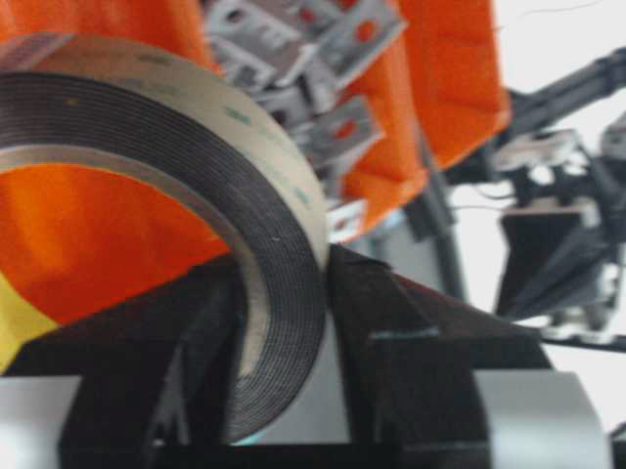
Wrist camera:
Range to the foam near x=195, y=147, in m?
0.124

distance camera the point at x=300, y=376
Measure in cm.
15.3

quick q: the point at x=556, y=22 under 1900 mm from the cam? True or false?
true

